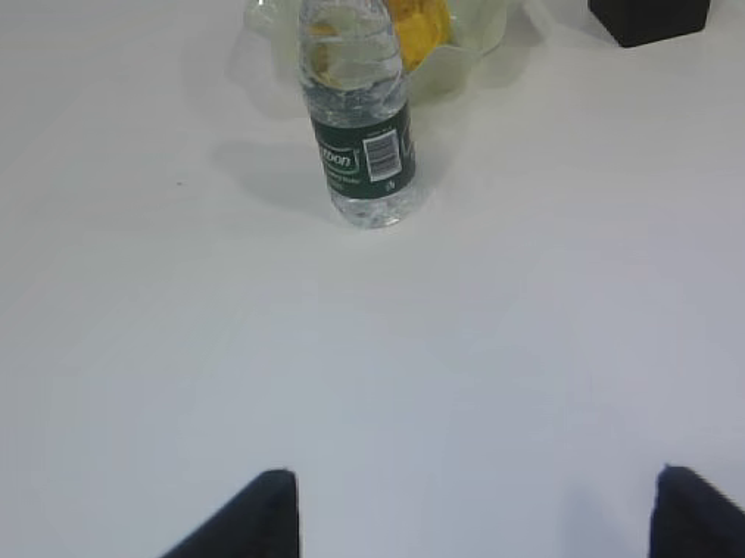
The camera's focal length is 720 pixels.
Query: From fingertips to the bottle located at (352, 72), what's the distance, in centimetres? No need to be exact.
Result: 32 cm.
